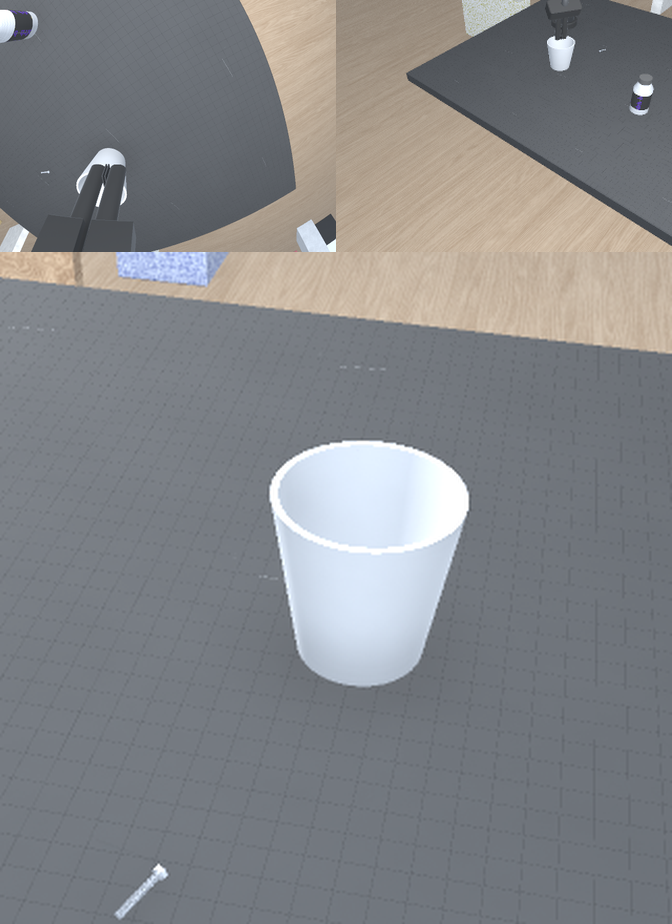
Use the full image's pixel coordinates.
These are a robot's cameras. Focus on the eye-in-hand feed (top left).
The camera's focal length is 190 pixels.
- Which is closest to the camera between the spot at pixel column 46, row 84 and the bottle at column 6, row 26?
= bottle at column 6, row 26
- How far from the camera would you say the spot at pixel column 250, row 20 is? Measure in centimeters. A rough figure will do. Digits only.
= 82
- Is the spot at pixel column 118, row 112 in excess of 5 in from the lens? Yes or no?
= yes
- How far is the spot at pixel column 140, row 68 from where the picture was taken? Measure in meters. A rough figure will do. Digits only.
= 0.26
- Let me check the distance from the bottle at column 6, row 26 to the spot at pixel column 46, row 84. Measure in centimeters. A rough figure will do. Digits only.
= 12
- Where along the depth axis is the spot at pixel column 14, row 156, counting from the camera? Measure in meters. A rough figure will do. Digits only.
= 0.32
